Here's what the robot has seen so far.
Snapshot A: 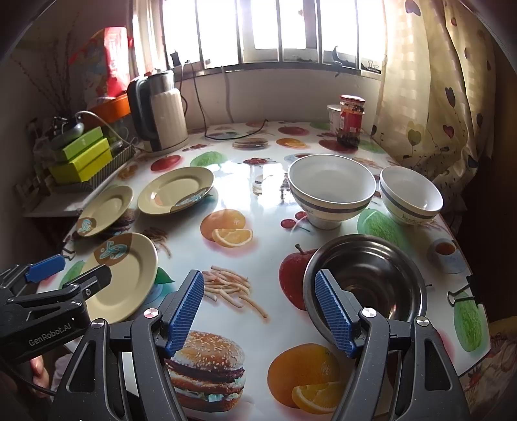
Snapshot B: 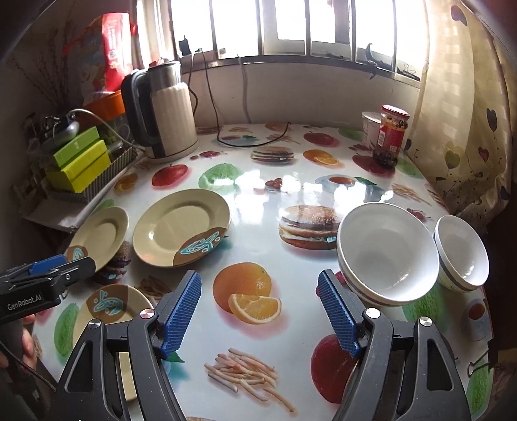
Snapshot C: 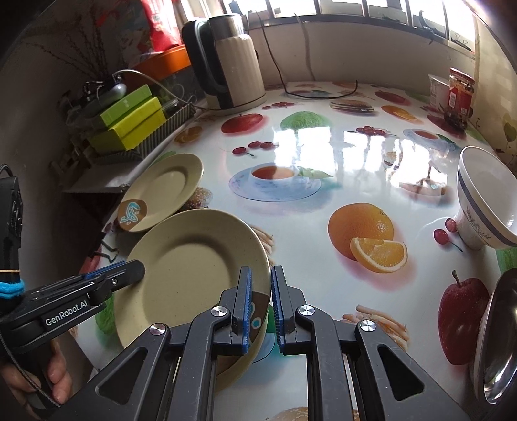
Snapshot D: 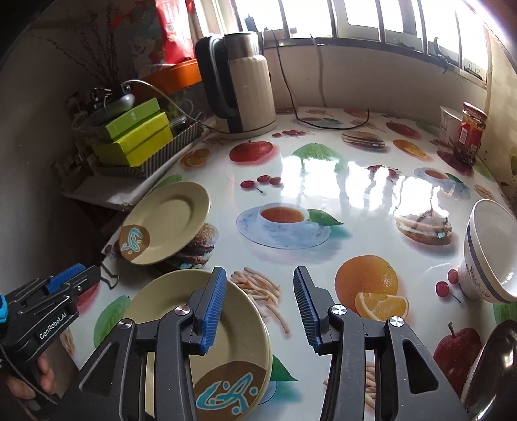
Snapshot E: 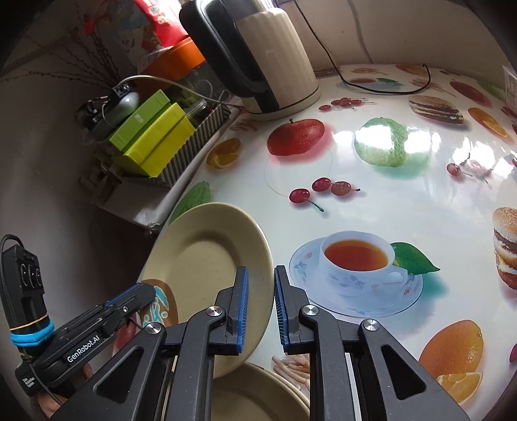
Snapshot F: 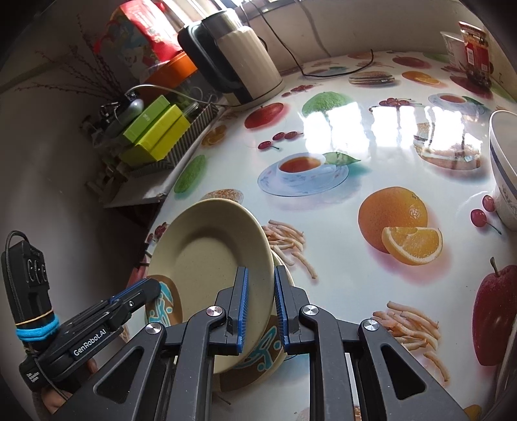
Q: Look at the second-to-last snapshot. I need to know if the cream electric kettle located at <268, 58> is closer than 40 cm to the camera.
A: yes
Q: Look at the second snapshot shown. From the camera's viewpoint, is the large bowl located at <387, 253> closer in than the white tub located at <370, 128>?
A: yes
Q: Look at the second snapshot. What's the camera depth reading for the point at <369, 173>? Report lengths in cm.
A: 35.5
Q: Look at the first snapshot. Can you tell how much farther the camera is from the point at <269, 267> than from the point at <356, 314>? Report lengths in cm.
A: 15.1
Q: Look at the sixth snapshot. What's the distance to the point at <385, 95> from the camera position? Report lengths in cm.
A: 21.4
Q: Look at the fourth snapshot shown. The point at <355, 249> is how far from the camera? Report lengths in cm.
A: 18.4
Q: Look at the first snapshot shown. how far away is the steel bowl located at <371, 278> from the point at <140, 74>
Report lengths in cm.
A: 96.0
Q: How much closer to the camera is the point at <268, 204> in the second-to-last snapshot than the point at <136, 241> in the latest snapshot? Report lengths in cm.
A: 73.8
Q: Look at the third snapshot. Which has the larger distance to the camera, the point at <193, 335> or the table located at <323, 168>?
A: table located at <323, 168>
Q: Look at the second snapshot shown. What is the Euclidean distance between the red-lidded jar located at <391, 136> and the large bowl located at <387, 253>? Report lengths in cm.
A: 28.8
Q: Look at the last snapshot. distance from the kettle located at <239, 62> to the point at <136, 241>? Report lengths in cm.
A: 99.9
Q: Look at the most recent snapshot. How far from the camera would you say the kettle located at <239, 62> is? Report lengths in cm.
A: 30.2
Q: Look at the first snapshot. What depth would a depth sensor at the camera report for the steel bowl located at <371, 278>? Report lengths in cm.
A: 18.6
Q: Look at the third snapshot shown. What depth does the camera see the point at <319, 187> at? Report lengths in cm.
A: 20.6
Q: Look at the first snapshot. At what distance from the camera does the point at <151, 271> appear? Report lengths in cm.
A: 20.9
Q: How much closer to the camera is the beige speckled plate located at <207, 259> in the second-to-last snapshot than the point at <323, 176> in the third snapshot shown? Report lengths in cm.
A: 6.1
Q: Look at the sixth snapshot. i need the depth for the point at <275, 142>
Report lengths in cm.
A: 27.4
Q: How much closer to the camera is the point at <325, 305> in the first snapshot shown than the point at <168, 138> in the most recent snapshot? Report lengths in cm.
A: 34.4
